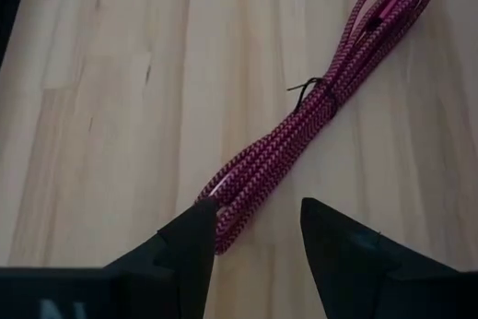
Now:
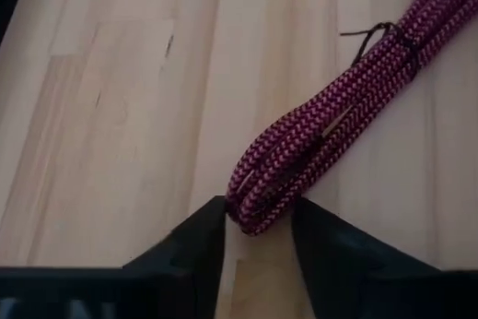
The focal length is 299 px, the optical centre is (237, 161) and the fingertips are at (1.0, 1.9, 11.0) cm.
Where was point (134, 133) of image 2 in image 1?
[124, 149]
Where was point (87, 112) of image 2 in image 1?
[81, 136]
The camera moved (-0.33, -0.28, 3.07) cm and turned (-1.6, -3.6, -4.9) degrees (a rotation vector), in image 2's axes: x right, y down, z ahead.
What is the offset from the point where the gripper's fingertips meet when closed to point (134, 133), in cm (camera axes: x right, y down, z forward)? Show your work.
In image 1: (124, 149)
Lens distortion: small
Without the rotation = (124, 149) rotated by (1.6, 3.6, 4.9) degrees = (147, 132)
Parallax in x = 147 - 134 = 13 px
Pixels from centre = 147 - 237 = -90 px
Depth = (focal length * move right - pixels from centre * move ahead) / parallax = (299 * (-0.33) - (-90) * 3.07) / 13 = (-98.67 - (-276.3)) / 13 = 177.63 / 13 = 13.7 cm
Right of the camera = (x - centre x) * depth / focal length = (134 - 237) * 13.7 / 299 = -4.7 cm
Down from the camera = (y - centre y) * depth / focal length = (133 - 161) * 13.7 / 299 = -1.3 cm
Offset = (right, down, depth) - fingertips = (-4.7, -1.3, 13.7) - (1.0, 1.9, 11.0) = (-5.7, -3.2, 2.7) cm
Is that point where the fingertips would close? no
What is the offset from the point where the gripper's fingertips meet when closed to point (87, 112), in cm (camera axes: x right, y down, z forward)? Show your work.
In image 1: (81, 136)
Lens distortion: small
Without the rotation = (81, 136) rotated by (1.6, 3.6, 4.9) degrees = (107, 116)
Parallax in x = 107 - 87 = 20 px
Pixels from centre = 107 - 237 = -130 px
Depth = (focal length * move right - pixels from centre * move ahead) / parallax = (299 * (-0.33) - (-130) * 3.07) / 20 = (-98.67 - (-399.1)) / 20 = 300.43 / 20 = 15.0 cm
Right of the camera = (x - centre x) * depth / focal length = (87 - 237) * 15.0 / 299 = -7.5 cm
Down from the camera = (y - centre y) * depth / focal length = (112 - 161) * 15.0 / 299 = -2.5 cm
Offset = (right, down, depth) - fingertips = (-7.5, -2.5, 15.0) - (1.0, 1.9, 11.0) = (-8.5, -4.4, 4.0) cm
Is that point where the fingertips would close? no
